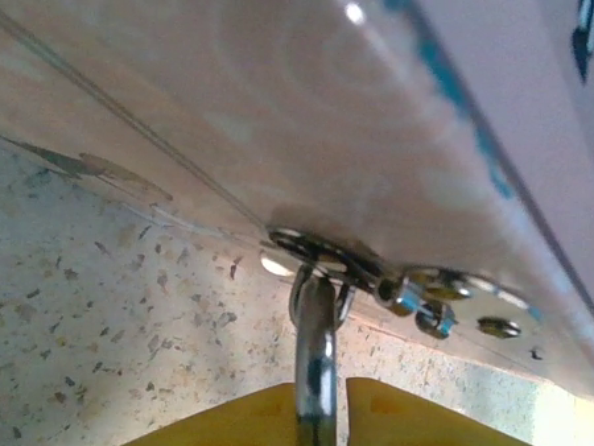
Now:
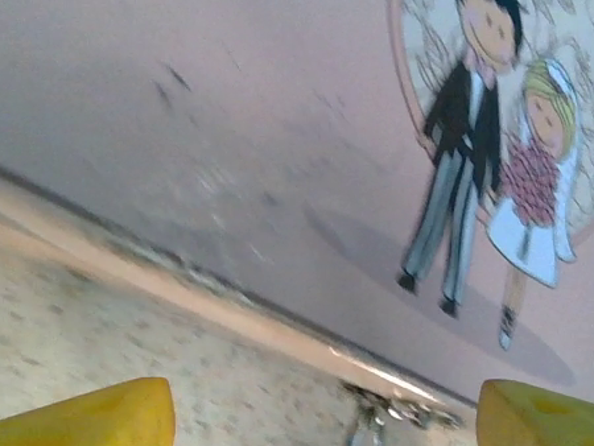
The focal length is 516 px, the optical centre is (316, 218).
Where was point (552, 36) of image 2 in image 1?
out of view
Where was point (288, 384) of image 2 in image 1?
[148, 245]
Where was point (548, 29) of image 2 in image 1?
out of view
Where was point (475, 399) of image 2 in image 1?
[571, 258]
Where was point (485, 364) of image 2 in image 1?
[588, 189]
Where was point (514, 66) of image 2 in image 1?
out of view
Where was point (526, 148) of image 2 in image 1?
out of view
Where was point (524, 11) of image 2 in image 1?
out of view
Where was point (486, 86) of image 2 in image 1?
out of view
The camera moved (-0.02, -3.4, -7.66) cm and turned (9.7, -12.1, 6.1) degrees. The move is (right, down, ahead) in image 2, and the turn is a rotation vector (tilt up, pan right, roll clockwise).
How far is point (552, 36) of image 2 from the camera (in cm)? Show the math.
Same point in image 1: out of view, so can't triangulate
Depth ~ 16.0 cm
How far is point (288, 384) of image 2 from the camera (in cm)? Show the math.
Same point in image 1: (148, 245)
Lens distortion: small
With the camera's turn undone = (148, 245) rotated by (-9.7, 12.1, -6.1) degrees = (268, 343)
Parallax in y = 343 - 384 = -41 px
Pixels from centre = 343 - 218 = 125 px
Depth = (focal length * move down - pixels from centre * move ahead) / parallax = (516 * (-3.4) - 125 * (-7.66)) / (-41) = (-1754.4 - (-957.5)) / (-41) = -796.9 / (-41) = 19.4 cm
